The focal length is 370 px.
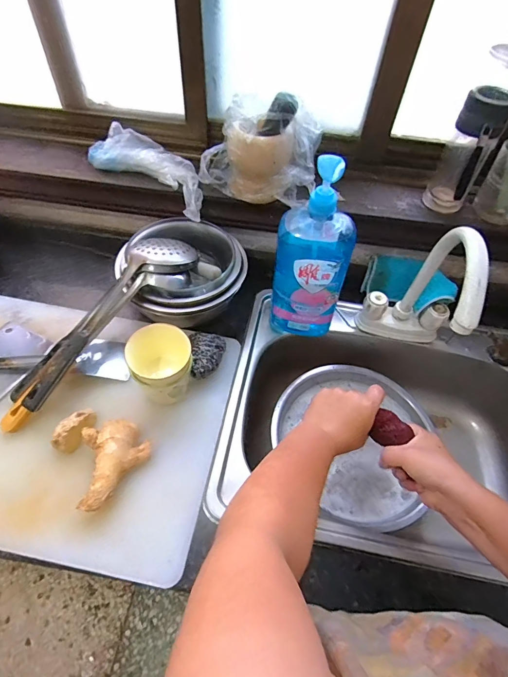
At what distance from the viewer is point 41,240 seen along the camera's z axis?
0.777 m

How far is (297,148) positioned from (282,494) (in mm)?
503

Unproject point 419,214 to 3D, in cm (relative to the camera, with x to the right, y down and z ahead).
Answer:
(28.6, -21.5, 64.9)

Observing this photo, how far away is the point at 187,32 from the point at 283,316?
1.498ft

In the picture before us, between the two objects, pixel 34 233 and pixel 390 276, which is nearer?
pixel 390 276

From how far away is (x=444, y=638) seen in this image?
0.296m

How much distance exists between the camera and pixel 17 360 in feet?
1.881

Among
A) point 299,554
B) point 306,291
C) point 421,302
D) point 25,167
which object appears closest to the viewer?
point 299,554

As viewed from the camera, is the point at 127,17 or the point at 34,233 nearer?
the point at 127,17

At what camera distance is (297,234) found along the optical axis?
21.17 inches

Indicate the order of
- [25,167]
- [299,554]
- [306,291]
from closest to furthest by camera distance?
[299,554]
[306,291]
[25,167]

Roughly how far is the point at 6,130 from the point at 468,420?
3.577 ft

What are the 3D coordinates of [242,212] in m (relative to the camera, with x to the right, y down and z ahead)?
(-0.021, -0.230, 0.682)

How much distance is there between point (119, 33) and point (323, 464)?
71.1cm

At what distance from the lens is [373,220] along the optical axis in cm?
66.9

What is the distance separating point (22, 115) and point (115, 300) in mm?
562

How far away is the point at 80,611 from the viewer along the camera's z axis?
3.385 feet

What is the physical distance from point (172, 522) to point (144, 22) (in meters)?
0.727

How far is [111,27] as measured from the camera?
1.944 feet

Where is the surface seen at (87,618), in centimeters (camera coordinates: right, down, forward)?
(-45.6, 76.7, 102.4)

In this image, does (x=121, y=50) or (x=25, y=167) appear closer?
(x=121, y=50)

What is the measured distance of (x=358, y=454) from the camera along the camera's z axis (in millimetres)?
622

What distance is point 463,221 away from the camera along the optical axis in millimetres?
697
